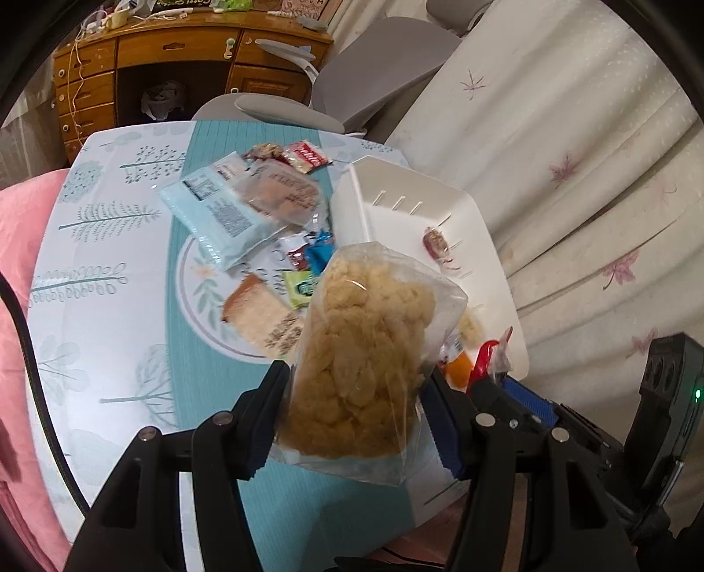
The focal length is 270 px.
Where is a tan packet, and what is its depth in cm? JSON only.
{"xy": [269, 317], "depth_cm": 26.3}
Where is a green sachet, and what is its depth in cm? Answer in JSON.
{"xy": [302, 286], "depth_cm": 28.7}
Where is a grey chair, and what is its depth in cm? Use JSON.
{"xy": [352, 88], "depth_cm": 55.0}
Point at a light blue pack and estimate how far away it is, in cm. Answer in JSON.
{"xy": [216, 211], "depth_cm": 26.6}
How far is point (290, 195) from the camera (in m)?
0.277
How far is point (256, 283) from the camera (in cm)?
27.4
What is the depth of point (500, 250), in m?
0.369
